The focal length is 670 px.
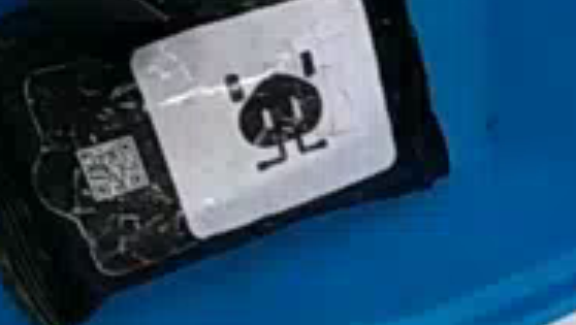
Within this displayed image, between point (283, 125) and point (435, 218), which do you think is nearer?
point (283, 125)

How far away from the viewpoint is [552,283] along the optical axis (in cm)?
18.4

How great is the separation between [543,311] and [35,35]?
149mm

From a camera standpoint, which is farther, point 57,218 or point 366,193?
point 366,193

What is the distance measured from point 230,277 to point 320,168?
48 mm

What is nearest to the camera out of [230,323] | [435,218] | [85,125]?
[85,125]

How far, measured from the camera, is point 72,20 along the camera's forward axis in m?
0.179

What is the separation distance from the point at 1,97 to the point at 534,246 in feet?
0.479

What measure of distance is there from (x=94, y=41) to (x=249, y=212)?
5.8cm

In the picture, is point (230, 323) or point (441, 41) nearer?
point (230, 323)

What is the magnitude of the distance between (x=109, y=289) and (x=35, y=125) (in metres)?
0.046

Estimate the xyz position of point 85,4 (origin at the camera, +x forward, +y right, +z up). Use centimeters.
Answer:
(16.5, -4.4, 3.5)

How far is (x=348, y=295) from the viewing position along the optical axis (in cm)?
19.3

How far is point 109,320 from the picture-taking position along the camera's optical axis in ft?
0.686

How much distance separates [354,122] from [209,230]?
5.2 cm

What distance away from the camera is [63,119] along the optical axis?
6.80 inches

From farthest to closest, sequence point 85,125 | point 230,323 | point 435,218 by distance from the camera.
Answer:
point 435,218
point 230,323
point 85,125

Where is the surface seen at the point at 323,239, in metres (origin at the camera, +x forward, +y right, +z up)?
(0.223, 0.012, -0.026)

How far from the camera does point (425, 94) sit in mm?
210

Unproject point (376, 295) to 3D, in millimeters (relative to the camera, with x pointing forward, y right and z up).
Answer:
(189, 26, -38)

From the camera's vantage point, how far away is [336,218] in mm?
233

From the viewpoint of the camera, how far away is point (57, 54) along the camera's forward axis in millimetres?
174

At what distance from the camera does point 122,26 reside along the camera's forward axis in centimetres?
17.9
